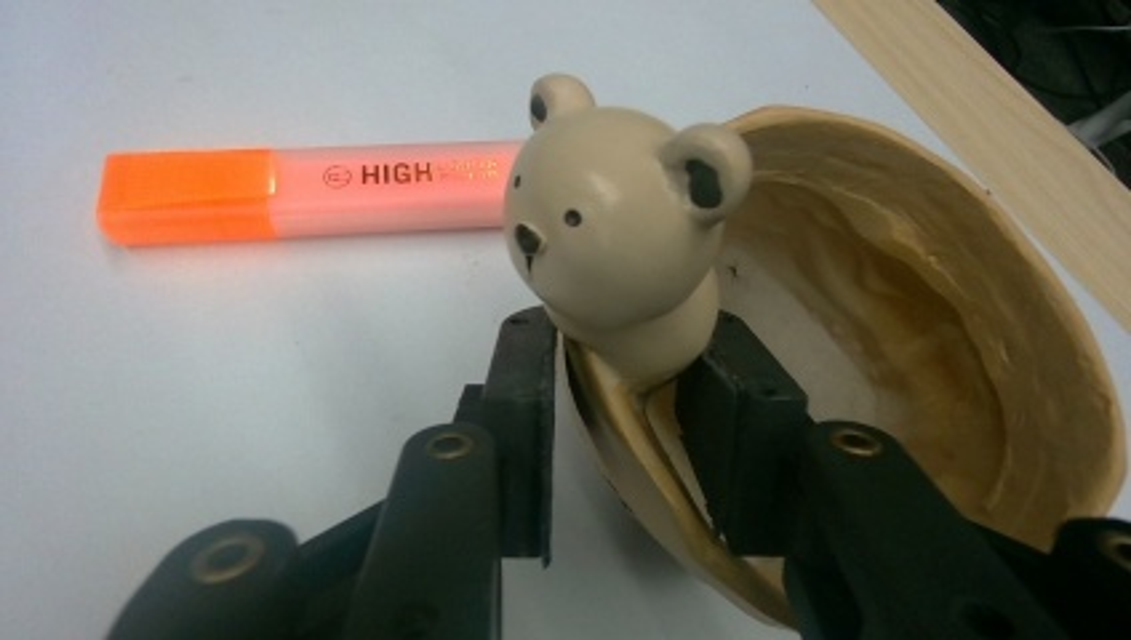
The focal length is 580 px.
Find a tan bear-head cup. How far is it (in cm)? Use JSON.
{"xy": [625, 190], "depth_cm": 6.5}
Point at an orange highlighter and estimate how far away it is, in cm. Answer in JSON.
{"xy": [241, 193], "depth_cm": 14.7}
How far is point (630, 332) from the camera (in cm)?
7.9
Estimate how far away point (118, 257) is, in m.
0.150
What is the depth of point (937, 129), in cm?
24.4
